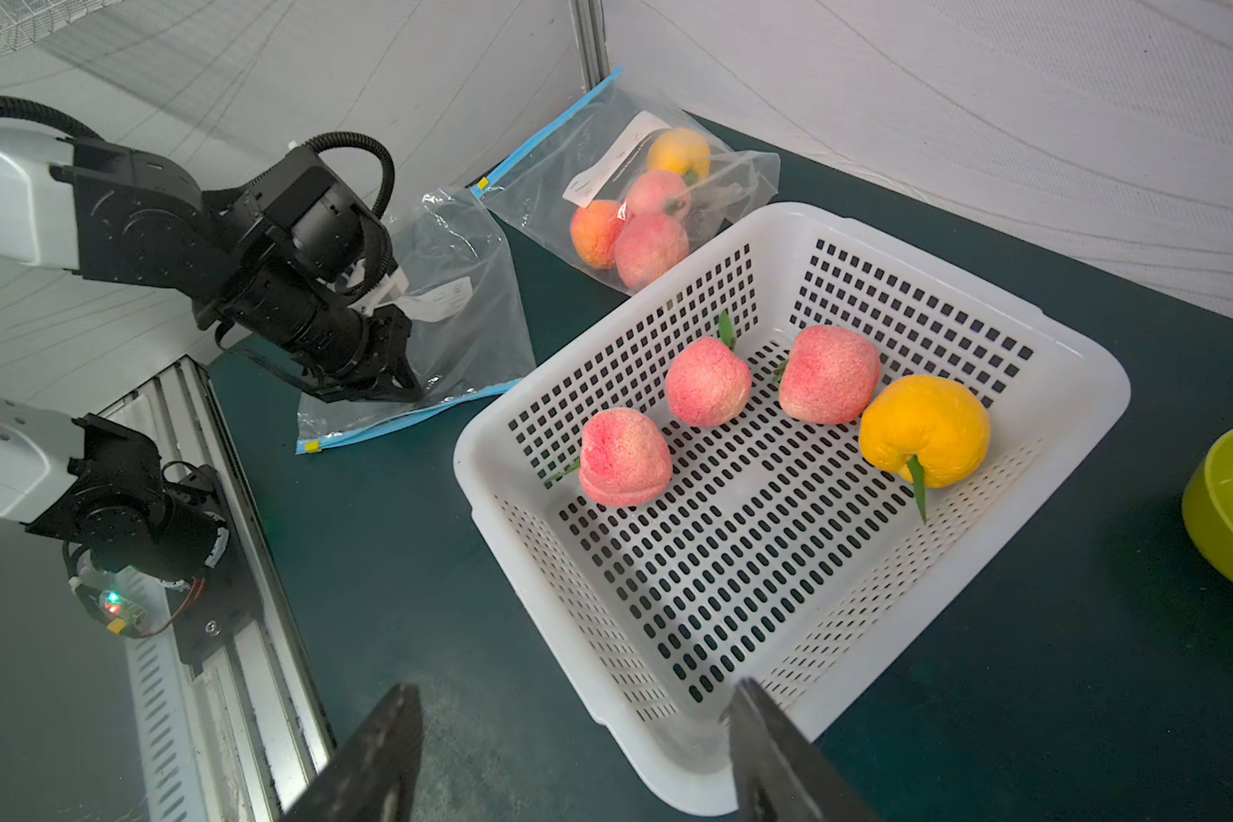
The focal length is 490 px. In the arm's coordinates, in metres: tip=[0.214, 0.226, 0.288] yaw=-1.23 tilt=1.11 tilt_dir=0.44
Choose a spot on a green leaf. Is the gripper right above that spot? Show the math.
Green leaf: pixel (913, 465)
Going straight down, the gripper lands at: (640, 778)
Offset right in the picture ≈ 0.197 m
Offset up in the picture ≈ 0.169 m
Picture right, in the arm's axes = (cos(yaw), sin(yaw)) = (cos(-1.23), sin(-1.23)) = (0.334, -0.942)
Picture up, in the arm's axes = (-sin(yaw), cos(yaw)) = (0.942, 0.334)
Move = offset right · picture right + offset up · picture up = 0.197 · (0.334, -0.942) + 0.169 · (0.942, 0.334) = (0.225, -0.129) m
New position = tip + move = (0.214, 0.226) + (0.225, -0.129) = (0.439, 0.097) m
Length of the move = √(0.225² + (-0.129)²) = 0.259 m
Lined up (within 0.02 m)? 0.259 ≥ 0.02, so no
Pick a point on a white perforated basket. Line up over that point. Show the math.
White perforated basket: pixel (781, 573)
Going straight down, the gripper lands at: (640, 778)
Offset right in the picture ≈ 0.105 m
Offset up in the picture ≈ 0.124 m
Picture right, in the arm's axes = (cos(yaw), sin(yaw)) = (cos(-1.23), sin(-1.23)) = (0.334, -0.942)
Picture up, in the arm's axes = (-sin(yaw), cos(yaw)) = (0.942, 0.334)
Move = offset right · picture right + offset up · picture up = 0.105 · (0.334, -0.942) + 0.124 · (0.942, 0.334) = (0.152, -0.057) m
New position = tip + move = (0.214, 0.226) + (0.152, -0.057) = (0.366, 0.169) m
Length of the move = √(0.152² + (-0.057)²) = 0.162 m
Lined up to begin with (within 0.02 m)? 0.162 ≥ 0.02, so no
